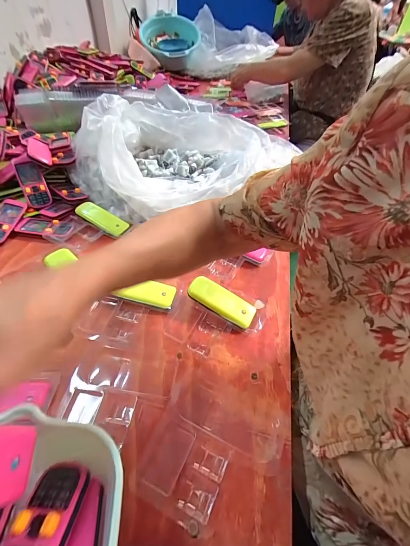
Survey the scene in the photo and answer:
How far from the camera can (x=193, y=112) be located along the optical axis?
2.222 feet

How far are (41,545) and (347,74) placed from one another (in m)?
1.429

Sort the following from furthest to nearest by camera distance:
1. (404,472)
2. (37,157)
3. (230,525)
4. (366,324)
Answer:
1. (37,157)
2. (230,525)
3. (366,324)
4. (404,472)

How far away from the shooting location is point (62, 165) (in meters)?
0.569

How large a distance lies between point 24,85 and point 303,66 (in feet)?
2.995

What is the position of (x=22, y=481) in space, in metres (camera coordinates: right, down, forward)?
(-0.118, 0.135, 0.171)

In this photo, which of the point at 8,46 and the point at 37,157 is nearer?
the point at 37,157

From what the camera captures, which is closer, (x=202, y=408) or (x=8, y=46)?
(x=202, y=408)

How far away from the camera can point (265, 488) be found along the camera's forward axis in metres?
0.265

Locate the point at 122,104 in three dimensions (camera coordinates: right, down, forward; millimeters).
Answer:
(-194, -398, 623)

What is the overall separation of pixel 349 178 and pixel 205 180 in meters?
0.398

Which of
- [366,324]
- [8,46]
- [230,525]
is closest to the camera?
[366,324]

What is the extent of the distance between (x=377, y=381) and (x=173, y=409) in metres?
0.211

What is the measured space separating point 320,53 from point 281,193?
1.035 m

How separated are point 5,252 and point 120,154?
0.277m

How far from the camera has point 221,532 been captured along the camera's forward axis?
242 millimetres

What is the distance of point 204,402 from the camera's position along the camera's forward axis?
0.316 meters

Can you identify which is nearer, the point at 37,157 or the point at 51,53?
the point at 37,157

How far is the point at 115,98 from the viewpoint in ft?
2.023

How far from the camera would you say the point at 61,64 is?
35.96 inches

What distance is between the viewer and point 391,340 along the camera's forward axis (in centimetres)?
21.0

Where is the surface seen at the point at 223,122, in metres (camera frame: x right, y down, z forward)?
(0.047, -0.376, 0.661)

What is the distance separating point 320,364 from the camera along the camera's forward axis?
27.1cm
